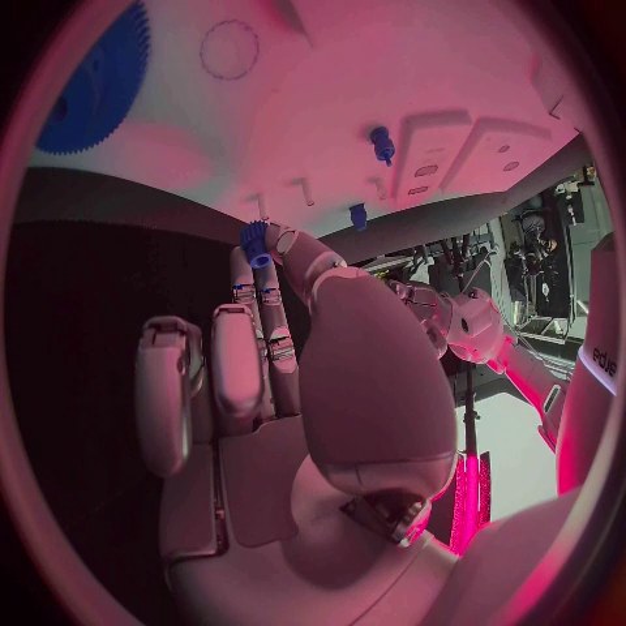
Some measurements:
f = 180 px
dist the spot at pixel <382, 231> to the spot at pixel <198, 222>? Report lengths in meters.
0.321
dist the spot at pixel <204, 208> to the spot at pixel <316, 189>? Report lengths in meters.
0.106
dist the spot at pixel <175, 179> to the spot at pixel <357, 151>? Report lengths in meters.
0.134
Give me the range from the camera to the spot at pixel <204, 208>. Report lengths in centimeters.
13.1
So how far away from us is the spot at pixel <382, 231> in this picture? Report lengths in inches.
12.8
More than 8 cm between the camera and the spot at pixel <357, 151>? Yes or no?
yes
